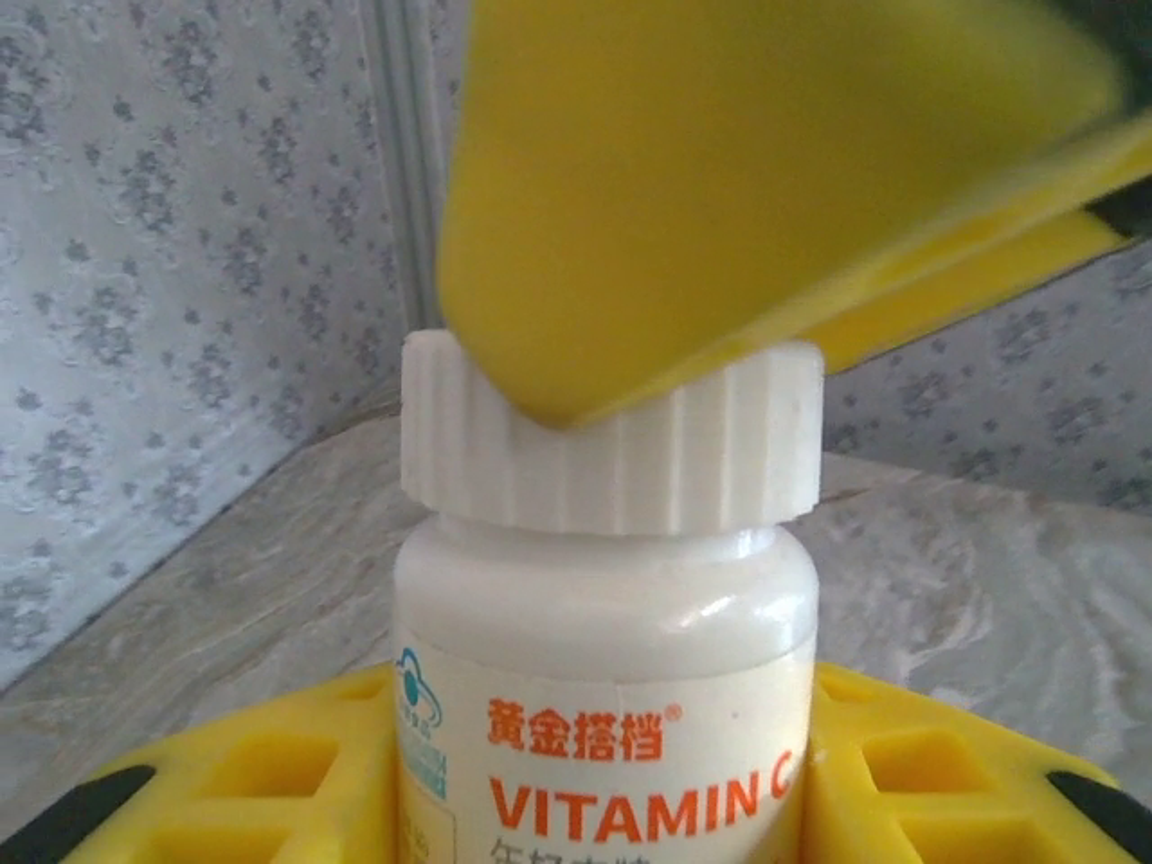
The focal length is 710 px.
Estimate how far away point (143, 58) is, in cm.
41.1
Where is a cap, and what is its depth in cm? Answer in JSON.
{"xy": [713, 458], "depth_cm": 5.9}
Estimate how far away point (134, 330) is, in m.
0.439
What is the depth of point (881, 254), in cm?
3.4
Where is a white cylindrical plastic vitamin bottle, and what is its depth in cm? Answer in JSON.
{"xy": [605, 629], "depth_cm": 5.9}
